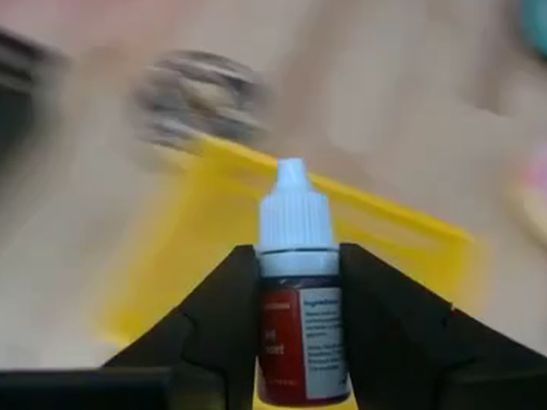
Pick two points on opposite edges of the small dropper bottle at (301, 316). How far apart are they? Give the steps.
Physical span ≈ 4.8 cm
Endpoints: (295, 158), (305, 406)
Span in pixels = √((305 - 295)² + (406 - 158)²) = 248 px
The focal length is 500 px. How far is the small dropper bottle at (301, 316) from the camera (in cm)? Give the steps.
Distance = focal length × physical span / span in pixels = 500 × 4.8 / 248 = 9.7 cm
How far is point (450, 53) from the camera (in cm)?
39.0
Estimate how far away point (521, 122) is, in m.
0.362
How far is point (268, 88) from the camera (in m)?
0.357
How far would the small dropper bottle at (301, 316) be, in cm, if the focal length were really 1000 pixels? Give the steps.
Distance = focal length × physical span / span in pixels = 1000 × 4.8 / 248 = 19.4 cm
